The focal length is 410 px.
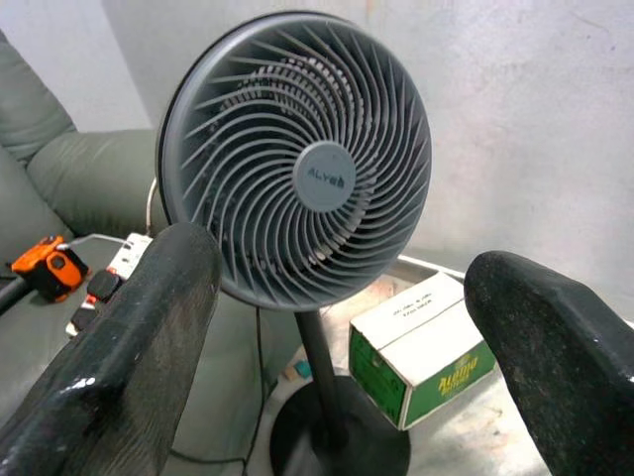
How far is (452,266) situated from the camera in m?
1.074

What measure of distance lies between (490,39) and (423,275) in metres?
0.615

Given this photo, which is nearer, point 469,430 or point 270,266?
point 270,266

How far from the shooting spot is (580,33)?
0.657 metres

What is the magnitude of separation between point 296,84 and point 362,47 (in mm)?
71

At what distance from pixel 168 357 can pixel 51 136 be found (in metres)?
1.061

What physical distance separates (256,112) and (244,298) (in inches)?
6.04

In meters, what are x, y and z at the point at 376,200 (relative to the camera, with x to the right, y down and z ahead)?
(0.055, -0.039, 0.392)

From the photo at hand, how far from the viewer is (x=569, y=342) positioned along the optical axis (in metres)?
0.066

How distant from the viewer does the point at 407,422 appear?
834 mm

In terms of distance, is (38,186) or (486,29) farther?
(38,186)

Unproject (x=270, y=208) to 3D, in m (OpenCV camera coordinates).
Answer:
(-0.041, -0.026, 0.334)

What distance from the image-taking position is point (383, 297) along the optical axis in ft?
3.743

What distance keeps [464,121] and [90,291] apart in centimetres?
76.9

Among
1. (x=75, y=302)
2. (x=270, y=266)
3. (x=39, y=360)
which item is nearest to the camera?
(x=270, y=266)

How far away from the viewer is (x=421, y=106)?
1.265ft

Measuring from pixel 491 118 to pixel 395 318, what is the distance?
46.0 cm

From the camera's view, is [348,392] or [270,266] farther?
[348,392]

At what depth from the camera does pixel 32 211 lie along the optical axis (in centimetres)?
85.7

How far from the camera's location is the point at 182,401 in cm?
8.0

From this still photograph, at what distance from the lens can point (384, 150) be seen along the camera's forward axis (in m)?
0.378

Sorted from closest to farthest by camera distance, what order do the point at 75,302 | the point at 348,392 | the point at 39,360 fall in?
the point at 39,360
the point at 75,302
the point at 348,392

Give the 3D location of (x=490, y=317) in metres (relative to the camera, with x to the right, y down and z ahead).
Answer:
(0.039, 0.018, 0.093)
